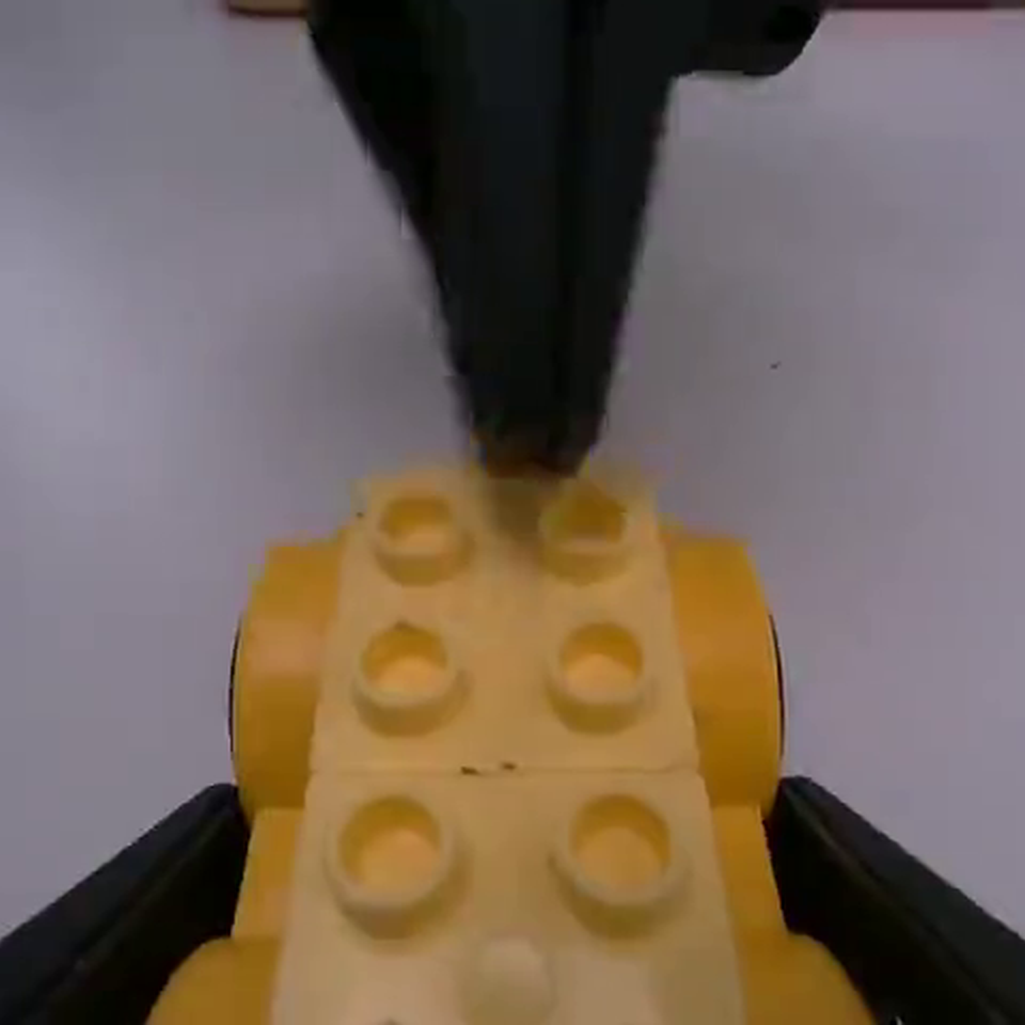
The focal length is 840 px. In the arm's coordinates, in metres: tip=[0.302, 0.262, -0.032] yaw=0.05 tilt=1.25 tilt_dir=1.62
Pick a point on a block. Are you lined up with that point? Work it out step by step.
Block: at (519, 897)
Going straight down, the gripper lands at: (512, 829)
Gap right in the image ≈ 0.001 m
Gap up in the image ≈ -0.019 m
Image right, in the arm's axes = (cos(yaw), sin(yaw)) = (cos(0.05), sin(0.05)) = (0.999, 0.050)
Image up, in the arm's axes = (-sin(yaw), cos(yaw)) = (-0.050, 0.999)
Move = gap right × image right + gap up × image up = 0.001 × (0.999, 0.050) + (-0.019) × (-0.050, 0.999) = (0.002, -0.019) m
Goal = tip + move = (0.302, 0.262) + (0.002, -0.019) = (0.304, 0.243) m
Length of the move = √(0.002² + (-0.019)²) = 0.019 m
Lined up (within 0.02 m)? 0.019 < 0.02, so yes
